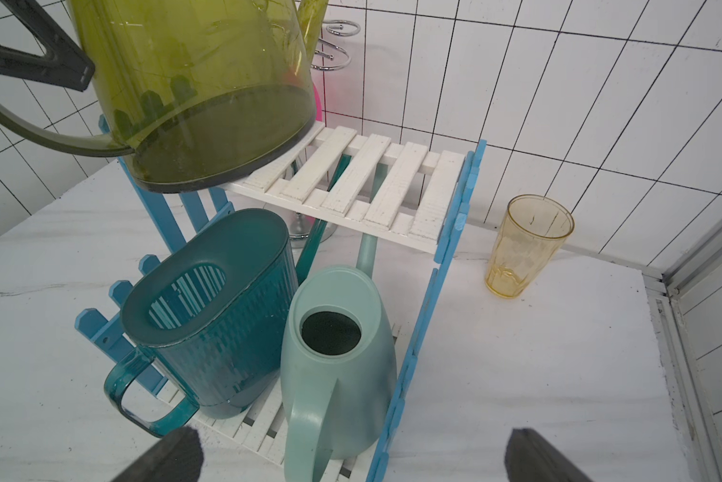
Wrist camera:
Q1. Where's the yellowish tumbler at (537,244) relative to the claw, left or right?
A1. right

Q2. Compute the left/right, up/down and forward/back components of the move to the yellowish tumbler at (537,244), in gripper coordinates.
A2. right 233 mm, down 82 mm, forward 325 mm

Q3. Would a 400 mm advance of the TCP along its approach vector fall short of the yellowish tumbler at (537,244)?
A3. no

